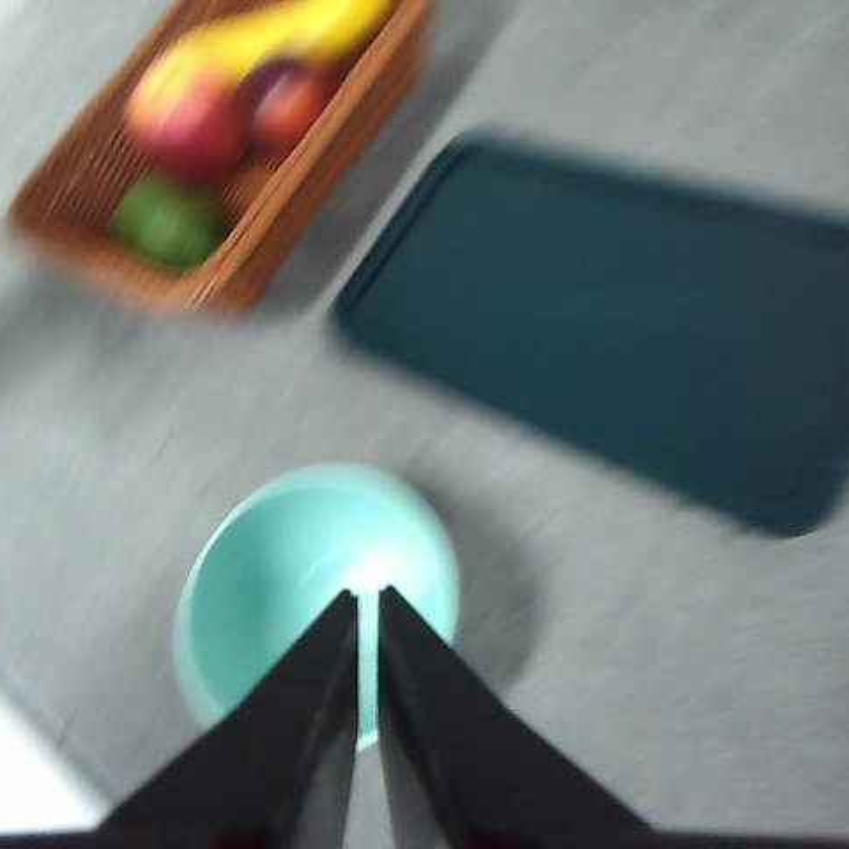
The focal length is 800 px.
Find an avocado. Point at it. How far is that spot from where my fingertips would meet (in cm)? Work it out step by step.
Where the fingertips would meet: at (370, 613), depth: about 12.3 cm
Avocado: at (168, 220), depth: about 47.6 cm
Forward = object depth - fingertip depth = 47.6 - 12.3 = 35.3 cm
Right of the fingertips: about -11.7 cm
Down from the fingertips: about -15.0 cm
Distance = sqrt(forward^2 + right^2 + down^2) = sqrt(35.3^2 + (-11.7)^2 + (-15.0)^2) = 40.1 cm
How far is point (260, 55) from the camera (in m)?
0.492
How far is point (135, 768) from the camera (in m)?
0.380
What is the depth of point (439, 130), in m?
0.504
